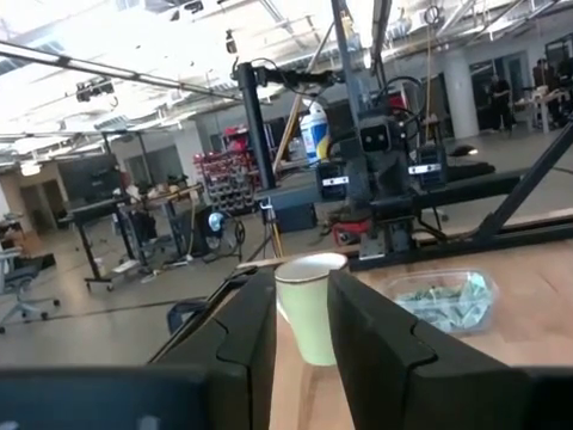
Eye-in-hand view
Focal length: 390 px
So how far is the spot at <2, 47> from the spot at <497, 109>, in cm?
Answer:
~480.8 cm
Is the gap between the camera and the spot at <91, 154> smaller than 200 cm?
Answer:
No
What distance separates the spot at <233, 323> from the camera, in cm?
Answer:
7.2 cm, roughly.
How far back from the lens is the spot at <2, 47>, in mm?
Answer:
Looks like 3198 mm.
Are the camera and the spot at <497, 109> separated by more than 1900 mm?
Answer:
Yes
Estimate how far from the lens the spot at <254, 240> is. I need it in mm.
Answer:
3868 mm, roughly.
